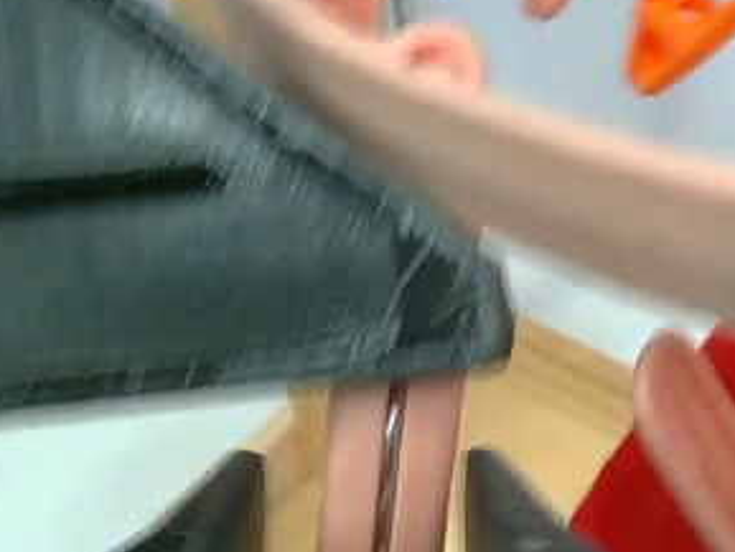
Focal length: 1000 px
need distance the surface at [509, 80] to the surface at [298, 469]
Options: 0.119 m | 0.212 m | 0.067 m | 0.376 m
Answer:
0.376 m
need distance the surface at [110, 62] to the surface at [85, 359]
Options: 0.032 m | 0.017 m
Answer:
0.032 m
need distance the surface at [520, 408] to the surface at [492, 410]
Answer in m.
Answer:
0.017 m
